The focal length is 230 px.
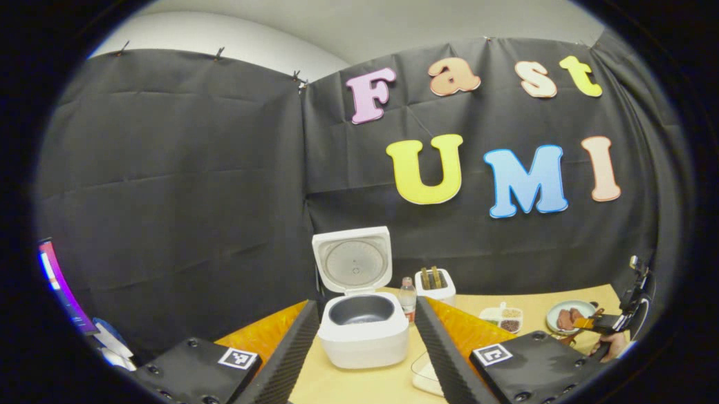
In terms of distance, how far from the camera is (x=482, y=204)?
2.867ft

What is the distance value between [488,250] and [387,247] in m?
0.512

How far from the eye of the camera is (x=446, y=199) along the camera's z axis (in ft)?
3.114

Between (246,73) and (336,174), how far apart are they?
0.953 metres

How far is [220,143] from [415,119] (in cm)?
98.7

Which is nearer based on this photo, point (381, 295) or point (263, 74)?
point (381, 295)

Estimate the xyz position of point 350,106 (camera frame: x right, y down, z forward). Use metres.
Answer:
(-0.058, -0.654, 1.221)

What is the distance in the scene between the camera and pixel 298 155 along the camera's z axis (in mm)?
1344

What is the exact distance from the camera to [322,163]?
1333mm

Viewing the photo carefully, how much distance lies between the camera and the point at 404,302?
2.344 ft

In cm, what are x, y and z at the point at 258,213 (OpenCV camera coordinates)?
(-52.5, 6.9, 105.8)

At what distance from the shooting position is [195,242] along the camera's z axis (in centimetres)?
74.9

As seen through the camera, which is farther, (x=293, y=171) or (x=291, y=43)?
(x=291, y=43)

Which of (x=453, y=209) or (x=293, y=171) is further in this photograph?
(x=293, y=171)

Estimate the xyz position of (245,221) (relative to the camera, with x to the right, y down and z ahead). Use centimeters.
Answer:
(-56.6, 10.9, 99.3)

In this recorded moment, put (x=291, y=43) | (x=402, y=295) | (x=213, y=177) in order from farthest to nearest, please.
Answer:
(x=291, y=43), (x=213, y=177), (x=402, y=295)

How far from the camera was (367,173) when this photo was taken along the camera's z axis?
1170 millimetres

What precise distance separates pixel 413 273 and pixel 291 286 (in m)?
0.694

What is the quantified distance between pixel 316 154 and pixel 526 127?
3.913 ft

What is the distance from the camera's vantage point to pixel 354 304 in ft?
2.484

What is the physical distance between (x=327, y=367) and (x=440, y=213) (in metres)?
0.868

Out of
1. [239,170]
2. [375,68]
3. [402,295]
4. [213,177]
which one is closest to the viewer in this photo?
[402,295]

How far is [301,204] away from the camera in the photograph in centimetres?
131.7
